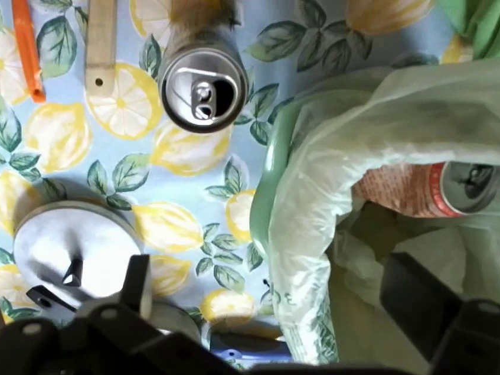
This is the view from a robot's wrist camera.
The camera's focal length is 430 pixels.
Determine whether the round metal lid at (202,80) is narrower than 20 mm. Yes or no? Answer: No
How far is the orange handle from where the picture was taken, in mm? Answer: 397 mm
